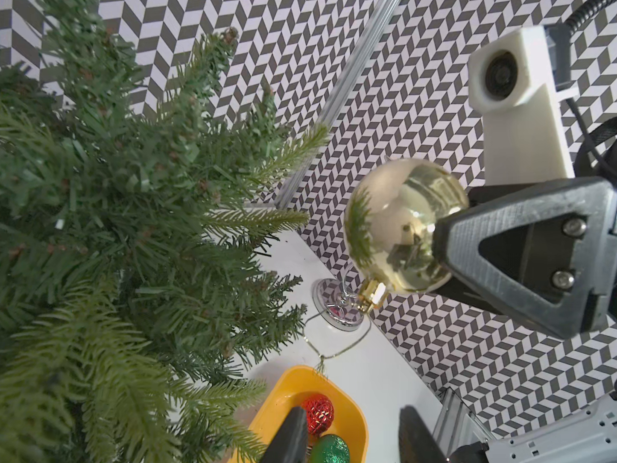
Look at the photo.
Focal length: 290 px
Euclidean distance the gold ornament at (397, 219) to the green ornament at (330, 458) (centimetres)	41.0
the green ornament at (330, 458) depth (centimetres)	38.9
the red ornament at (318, 413) distance from lens (centimetres)	44.0
the gold ornament at (397, 219) z distance from camera (centimetres)	11.6
farther item, the spot at (92, 149) vs the spot at (375, 142)	spot at (375, 142)
closer one (the spot at (595, 423), the spot at (293, 81))	spot at (595, 423)
